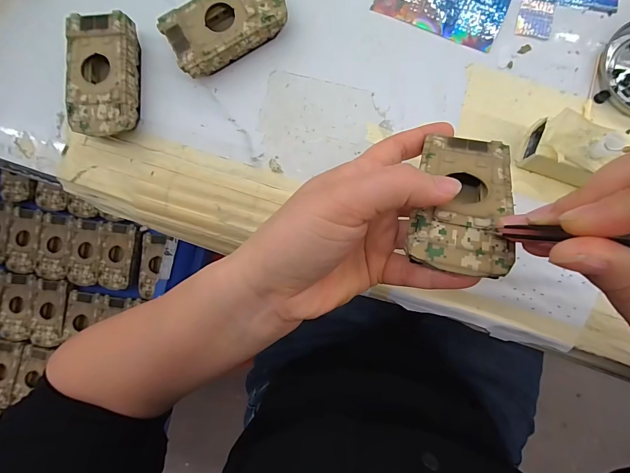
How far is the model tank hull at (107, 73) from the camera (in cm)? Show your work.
Endpoints: (103, 13), (102, 137)
Actual span ≈ 10.4 cm
Apparent span = √((103 - 102)² + (137 - 13)²) = 124 px
Focal length ≈ 330 px
Distance = focal length × actual span / apparent span = 330 × 10.4 / 124 = 27.7 cm
